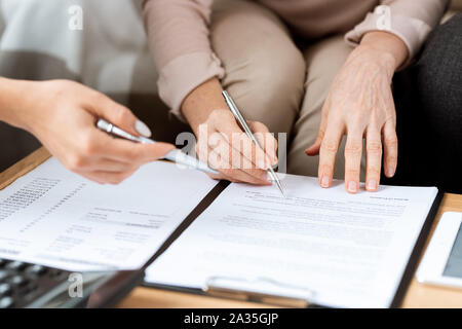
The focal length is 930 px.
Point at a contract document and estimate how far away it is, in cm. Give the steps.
Pixel: (302, 243)
Endpoints: (148, 267), (419, 232)
Span in pixels = √((419 − 148)² + (267 − 232)²) = 273 px
Real span ≈ 25.1 cm
Depth = focal length × real span ÷ span in pixels = 930 × 25.1 ÷ 273 = 85.5 cm
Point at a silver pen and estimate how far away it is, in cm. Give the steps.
Pixel: (145, 140)
Endpoints: (97, 122), (218, 173)
Span in pixels = √((218 − 97)² + (173 − 122)²) = 131 px
Real span ≈ 12.4 cm
Depth = focal length × real span ÷ span in pixels = 930 × 12.4 ÷ 131 = 88.0 cm
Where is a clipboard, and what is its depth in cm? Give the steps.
Pixel: (277, 298)
Endpoints: (144, 269), (417, 263)
Span in pixels = √((417 − 144)² + (269 − 263)²) = 273 px
Real span ≈ 23.2 cm
Depth = focal length × real span ÷ span in pixels = 930 × 23.2 ÷ 273 = 79.0 cm
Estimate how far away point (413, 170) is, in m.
1.270
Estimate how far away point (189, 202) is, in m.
0.957
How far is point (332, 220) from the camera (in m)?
0.896
